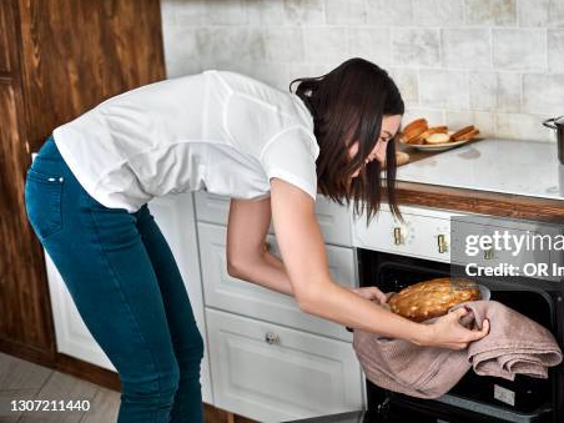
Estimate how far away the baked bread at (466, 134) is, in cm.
314.1
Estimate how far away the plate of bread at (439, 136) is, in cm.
312.7
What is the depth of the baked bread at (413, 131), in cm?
319.1
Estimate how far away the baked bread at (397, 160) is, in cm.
296.1
